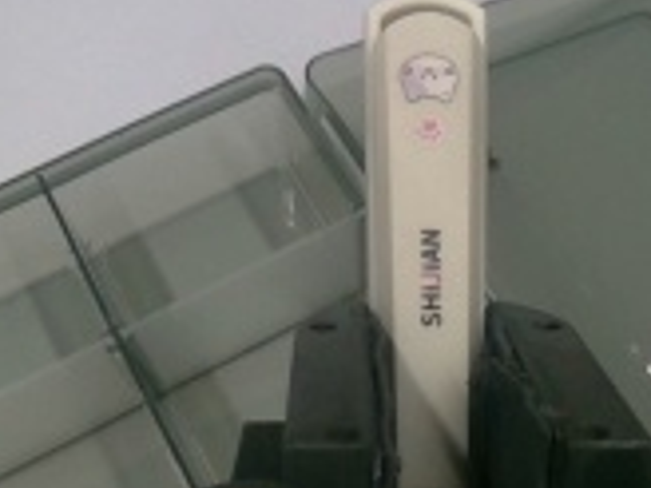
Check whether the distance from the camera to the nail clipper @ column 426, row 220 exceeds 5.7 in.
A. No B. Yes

A.

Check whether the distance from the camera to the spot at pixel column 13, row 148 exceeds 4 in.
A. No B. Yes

B.

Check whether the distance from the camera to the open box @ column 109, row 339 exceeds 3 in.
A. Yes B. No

A.

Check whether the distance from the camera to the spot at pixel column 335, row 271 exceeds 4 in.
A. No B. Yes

B.

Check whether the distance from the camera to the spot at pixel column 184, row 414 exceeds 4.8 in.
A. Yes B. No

A.

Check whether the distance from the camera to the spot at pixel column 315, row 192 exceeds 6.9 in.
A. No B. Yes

B.

